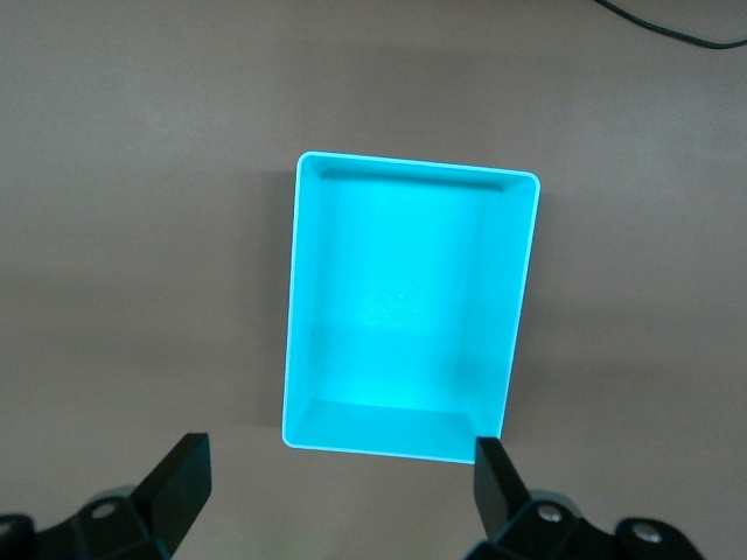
> Would lining up on the turquoise bin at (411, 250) mean heading right? Format: JSON
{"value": true}
> Looking at the wrist camera feed, what's the up/down separation between the turquoise bin and the gripper's pointing line (centimeters)? Format: JSON Positive means up.
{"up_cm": 5.3}
> How far is the turquoise bin beyond where the jaws currently end, along the gripper axis (centimeters)? Format: JSON
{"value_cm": 39.7}
